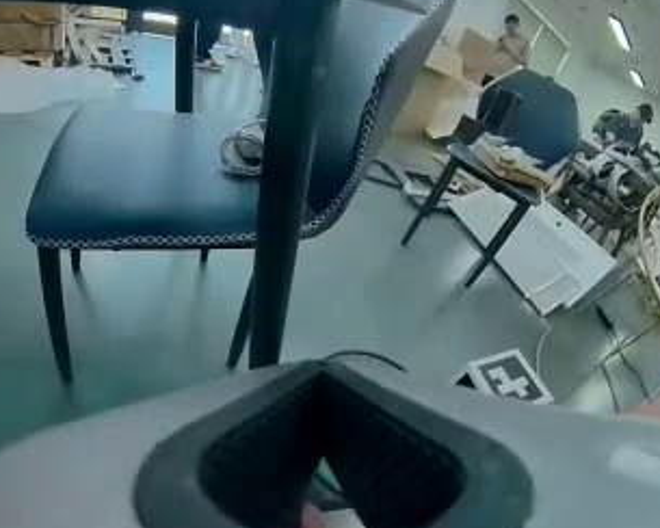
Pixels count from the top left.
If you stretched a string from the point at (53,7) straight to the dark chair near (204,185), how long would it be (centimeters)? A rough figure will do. 189 centimeters
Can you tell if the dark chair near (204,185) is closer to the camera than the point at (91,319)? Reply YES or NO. YES
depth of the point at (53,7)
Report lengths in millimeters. 1065 millimeters
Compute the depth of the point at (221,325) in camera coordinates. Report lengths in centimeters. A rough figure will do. 77 centimeters
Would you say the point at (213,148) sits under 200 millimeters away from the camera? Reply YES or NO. NO
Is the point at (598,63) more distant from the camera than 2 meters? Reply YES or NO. YES
